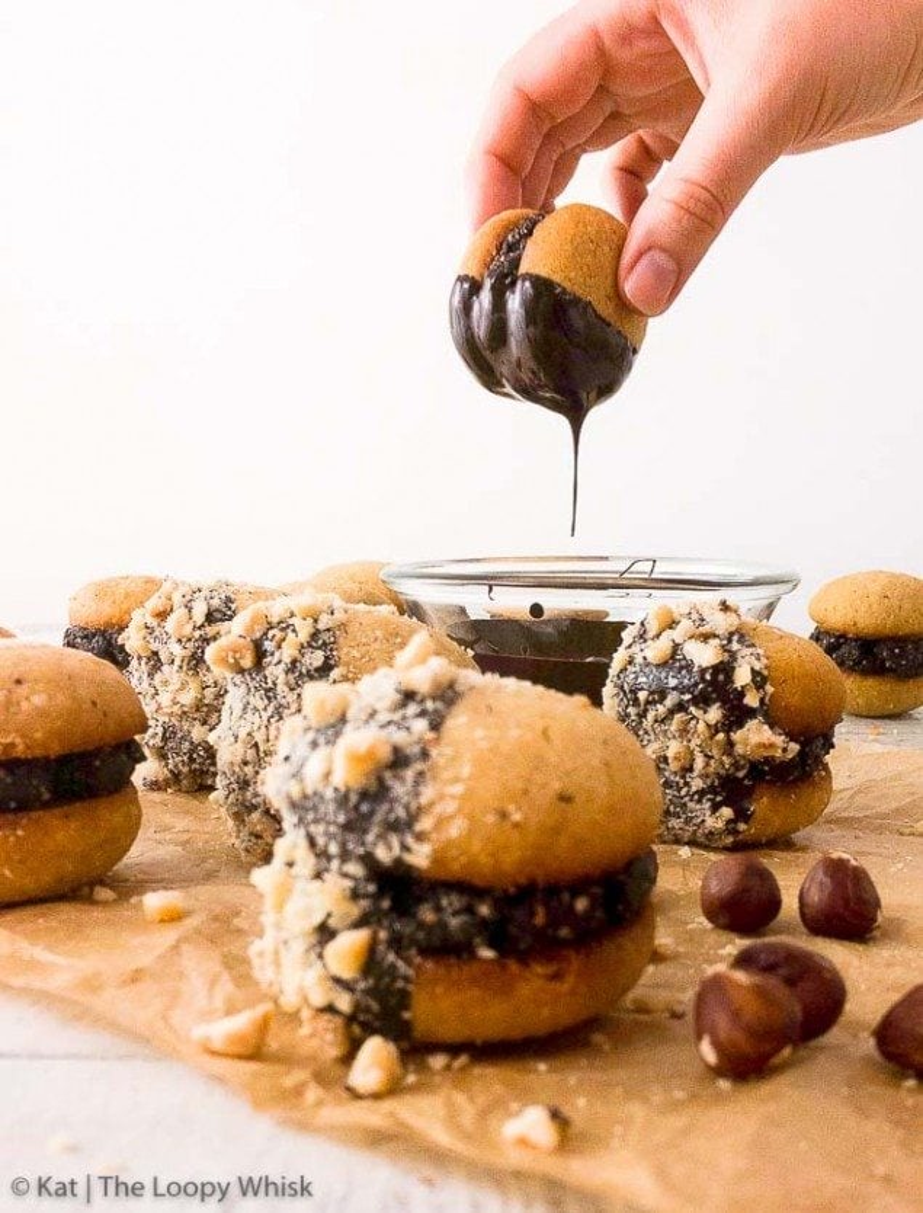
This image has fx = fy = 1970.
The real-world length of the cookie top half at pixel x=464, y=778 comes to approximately 45 mm.
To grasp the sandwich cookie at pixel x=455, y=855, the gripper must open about 43 mm.
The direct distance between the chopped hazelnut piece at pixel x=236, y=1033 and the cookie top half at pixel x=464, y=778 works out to 40 mm.
